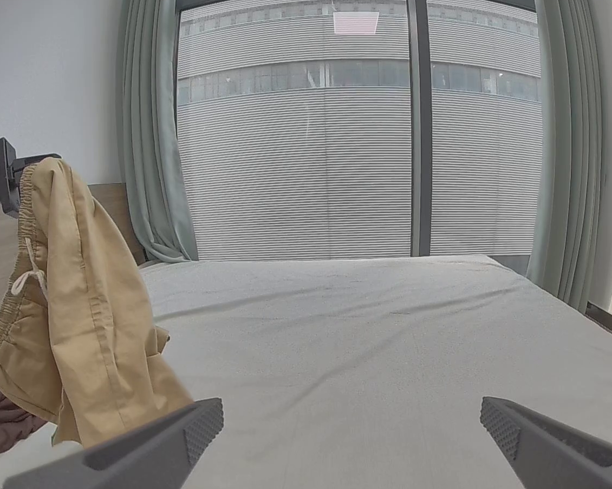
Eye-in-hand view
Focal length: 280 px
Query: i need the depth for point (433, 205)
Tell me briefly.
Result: I'd say 4.6 feet.
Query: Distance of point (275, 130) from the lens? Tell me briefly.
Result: The camera is 5.0 feet from point (275, 130).
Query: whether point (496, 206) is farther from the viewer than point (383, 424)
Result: Yes
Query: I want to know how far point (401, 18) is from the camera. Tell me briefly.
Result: I'd estimate 4.3 feet.
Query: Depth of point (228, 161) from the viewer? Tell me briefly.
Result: I'd say 5.2 feet.
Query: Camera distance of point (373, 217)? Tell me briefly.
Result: Roughly 5.1 feet.
